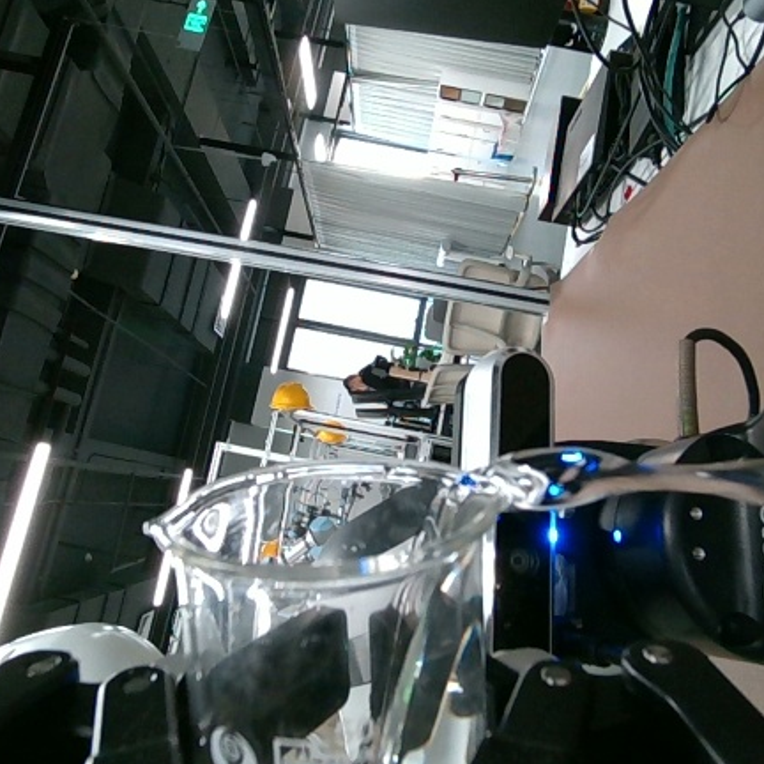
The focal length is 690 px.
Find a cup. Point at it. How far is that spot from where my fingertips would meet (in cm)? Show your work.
Where the fingertips would meet: pixel (364, 609), depth ≈ 16.4 cm
Cup: pixel (331, 577), depth ≈ 9.6 cm
Ahead = object depth − fingertip depth = 9.6 − 16.4 = -6.8 cm
Right of the fingertips ≈ 0.0 cm
Down from the fingertips ≈ -2.9 cm
Distance = √(ahead² + right² + down²) = √((-6.8)² + 0.0² + (-2.9)²) = 7.4 cm
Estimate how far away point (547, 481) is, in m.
0.17
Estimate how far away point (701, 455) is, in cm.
18.7
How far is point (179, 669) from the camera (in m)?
0.10
